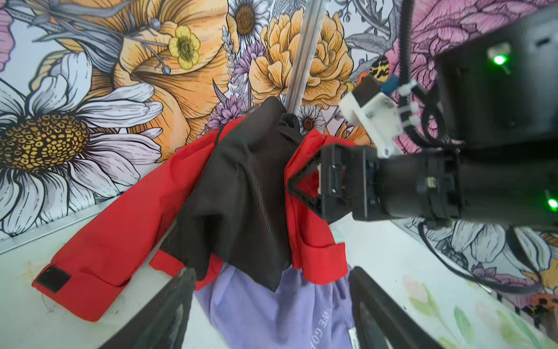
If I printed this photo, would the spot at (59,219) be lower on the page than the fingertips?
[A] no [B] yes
A
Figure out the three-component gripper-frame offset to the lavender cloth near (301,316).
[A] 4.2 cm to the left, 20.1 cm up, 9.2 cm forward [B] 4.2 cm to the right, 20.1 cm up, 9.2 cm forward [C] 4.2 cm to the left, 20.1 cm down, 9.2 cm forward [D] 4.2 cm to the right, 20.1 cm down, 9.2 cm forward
D
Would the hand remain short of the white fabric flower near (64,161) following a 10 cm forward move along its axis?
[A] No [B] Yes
B
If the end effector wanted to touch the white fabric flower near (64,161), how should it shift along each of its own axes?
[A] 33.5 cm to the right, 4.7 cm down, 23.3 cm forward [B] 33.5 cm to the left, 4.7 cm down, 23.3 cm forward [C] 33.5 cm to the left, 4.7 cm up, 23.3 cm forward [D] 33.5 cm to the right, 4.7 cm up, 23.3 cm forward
B
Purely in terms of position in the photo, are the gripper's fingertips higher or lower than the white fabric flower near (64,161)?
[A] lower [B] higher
A
